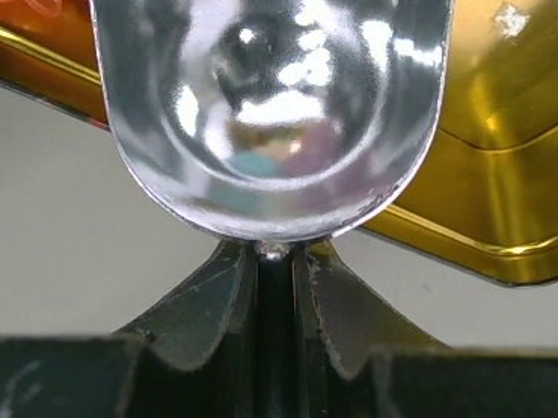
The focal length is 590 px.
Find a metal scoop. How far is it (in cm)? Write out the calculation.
Location: (273, 110)
Opposite edges: (91, 7), (449, 20)
Size in the image = sqrt((449 - 91)^2 + (20 - 7)^2) = 358 px
Actual size: about 6.7 cm
Distance from the camera = focal length * actual size / size in the image = 590 * 6.7 / 358 = 11.0 cm
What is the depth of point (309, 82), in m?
0.110
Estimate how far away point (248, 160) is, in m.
0.111
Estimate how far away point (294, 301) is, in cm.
9.3
